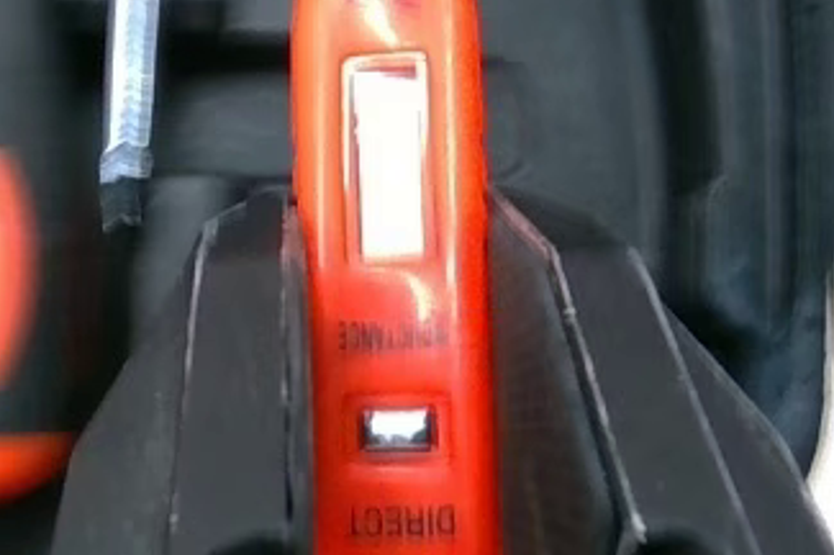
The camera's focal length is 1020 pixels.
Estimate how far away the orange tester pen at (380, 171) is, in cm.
9.3
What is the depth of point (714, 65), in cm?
15.9
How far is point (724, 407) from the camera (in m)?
0.064
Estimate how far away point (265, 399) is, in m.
0.065
